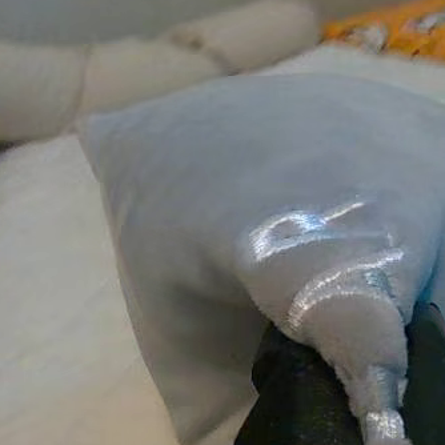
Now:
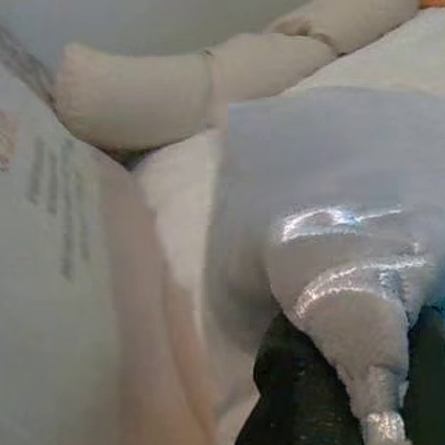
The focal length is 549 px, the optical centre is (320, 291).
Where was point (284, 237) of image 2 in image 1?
moved
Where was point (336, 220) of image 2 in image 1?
moved
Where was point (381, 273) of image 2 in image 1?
moved
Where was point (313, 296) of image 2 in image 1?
moved
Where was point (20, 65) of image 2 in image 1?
out of view
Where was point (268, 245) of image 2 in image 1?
moved
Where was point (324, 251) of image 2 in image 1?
moved
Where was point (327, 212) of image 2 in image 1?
moved
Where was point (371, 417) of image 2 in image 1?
moved
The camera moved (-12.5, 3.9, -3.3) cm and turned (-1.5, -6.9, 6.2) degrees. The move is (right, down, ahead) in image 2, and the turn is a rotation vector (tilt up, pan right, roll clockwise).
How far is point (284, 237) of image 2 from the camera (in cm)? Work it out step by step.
Same point in image 1: it moved, so can't triangulate
Estimated depth ≈ 7.4 cm
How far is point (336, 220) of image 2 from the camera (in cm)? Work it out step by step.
Same point in image 1: it moved, so can't triangulate
Estimated depth ≈ 7.6 cm
